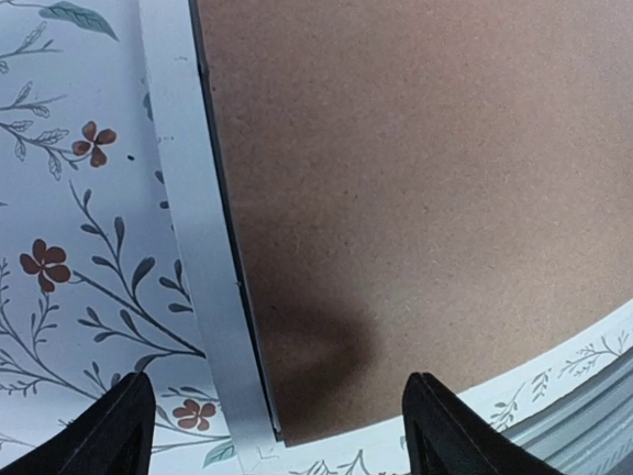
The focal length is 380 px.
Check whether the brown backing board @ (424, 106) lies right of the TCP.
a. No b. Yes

b

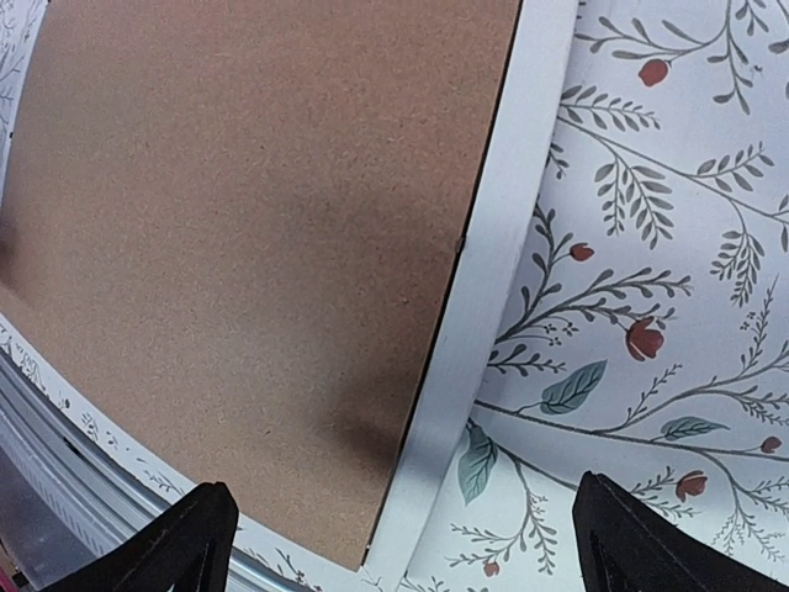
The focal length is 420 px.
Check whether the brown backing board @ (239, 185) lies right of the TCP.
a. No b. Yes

a

